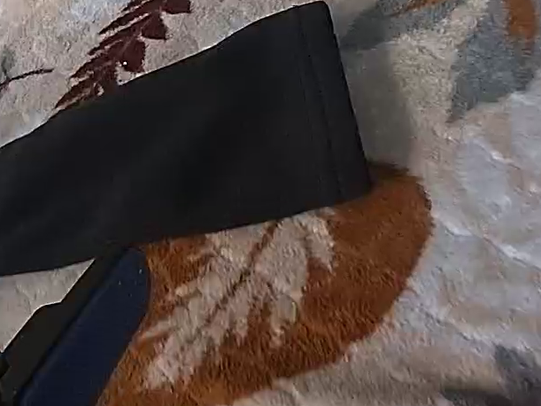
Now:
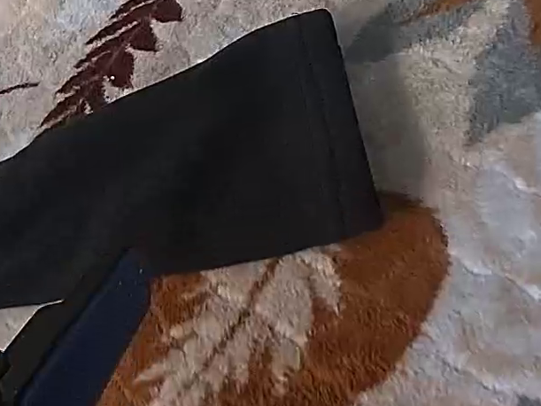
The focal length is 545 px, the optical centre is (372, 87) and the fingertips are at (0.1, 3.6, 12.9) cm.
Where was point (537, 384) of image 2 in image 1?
[513, 335]
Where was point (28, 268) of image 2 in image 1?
[43, 238]
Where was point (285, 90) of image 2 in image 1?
[286, 81]
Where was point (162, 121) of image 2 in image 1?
[171, 104]
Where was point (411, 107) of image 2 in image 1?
[399, 89]
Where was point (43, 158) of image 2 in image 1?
[57, 136]
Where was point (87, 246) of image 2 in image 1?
[97, 224]
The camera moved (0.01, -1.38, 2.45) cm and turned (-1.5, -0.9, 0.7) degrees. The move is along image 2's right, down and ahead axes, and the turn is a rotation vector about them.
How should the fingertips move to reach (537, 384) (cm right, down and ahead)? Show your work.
In image 1: (513, 335)
Lens distortion: too large to triangulate
Depth by eye ≈ 15.5 cm
Right of the camera ≈ 5.5 cm
Down from the camera ≈ 9.8 cm
Offset = (right, down, depth) − fingertips = (5.5, 9.8, 15.5) − (0.1, 3.6, 12.9) = (5.4, 6.2, 2.6) cm
Is that point where the fingertips would close? no
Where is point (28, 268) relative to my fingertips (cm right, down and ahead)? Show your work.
In image 1: (43, 238)
Lens distortion: too large to triangulate
Depth by eye ≈ 19.7 cm
Right of the camera ≈ -15.3 cm
Down from the camera ≈ 8.0 cm
Offset = (right, down, depth) − fingertips = (-15.3, 8.0, 19.7) − (0.1, 3.6, 12.9) = (-15.4, 4.4, 6.8) cm
Is that point where the fingertips would close? no
